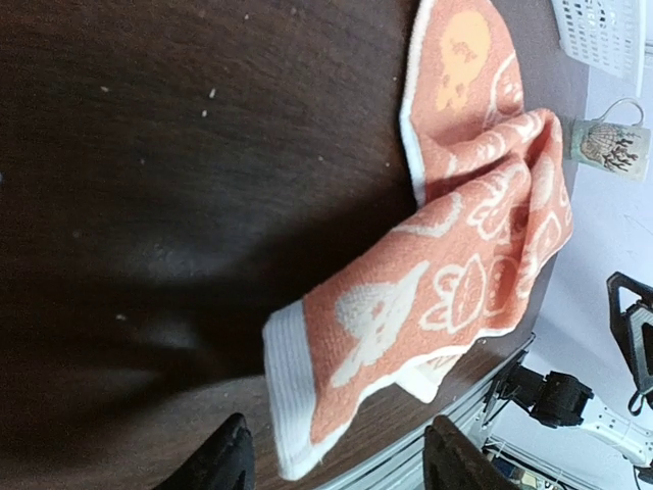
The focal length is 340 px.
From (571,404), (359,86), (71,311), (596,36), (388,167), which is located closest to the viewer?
(71,311)

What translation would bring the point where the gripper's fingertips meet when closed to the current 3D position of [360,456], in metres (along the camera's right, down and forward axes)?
(0.017, 0.086, 0.116)

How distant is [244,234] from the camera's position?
0.329ft

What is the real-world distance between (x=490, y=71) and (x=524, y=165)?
5.8 centimetres

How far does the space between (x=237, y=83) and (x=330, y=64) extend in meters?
0.035

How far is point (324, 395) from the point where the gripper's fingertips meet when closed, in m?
0.012

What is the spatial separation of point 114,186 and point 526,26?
318mm

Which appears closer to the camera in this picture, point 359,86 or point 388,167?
point 359,86

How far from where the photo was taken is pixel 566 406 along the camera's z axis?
41.6 centimetres

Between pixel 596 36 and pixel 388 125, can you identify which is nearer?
pixel 388 125

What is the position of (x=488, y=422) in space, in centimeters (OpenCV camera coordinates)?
(28.2, 30.7, 53.8)

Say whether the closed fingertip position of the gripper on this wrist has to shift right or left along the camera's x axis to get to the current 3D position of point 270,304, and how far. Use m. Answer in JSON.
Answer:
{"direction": "left", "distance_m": 0.023}

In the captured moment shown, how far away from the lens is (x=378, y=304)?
11.1cm

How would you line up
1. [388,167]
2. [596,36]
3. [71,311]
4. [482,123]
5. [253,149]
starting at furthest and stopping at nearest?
[596,36] > [482,123] > [388,167] > [253,149] > [71,311]

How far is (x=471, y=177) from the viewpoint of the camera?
0.154 meters

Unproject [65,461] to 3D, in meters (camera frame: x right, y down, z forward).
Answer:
(-0.084, 0.065, 0.071)

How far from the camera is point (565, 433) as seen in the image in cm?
59.5

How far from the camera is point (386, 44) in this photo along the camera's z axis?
0.117m

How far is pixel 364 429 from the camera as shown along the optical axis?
0.650 ft

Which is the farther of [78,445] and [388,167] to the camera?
[388,167]

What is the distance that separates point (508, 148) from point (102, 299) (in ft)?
0.632

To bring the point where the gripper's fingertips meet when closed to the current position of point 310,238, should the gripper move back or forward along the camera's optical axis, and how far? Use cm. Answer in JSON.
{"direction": "forward", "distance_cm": 2.7}

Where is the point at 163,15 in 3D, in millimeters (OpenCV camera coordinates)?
(-42, -58, 62)

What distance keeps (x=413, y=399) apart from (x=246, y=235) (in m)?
0.201

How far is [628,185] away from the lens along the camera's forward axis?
0.535 m

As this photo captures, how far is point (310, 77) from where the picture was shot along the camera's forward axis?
0.099 metres
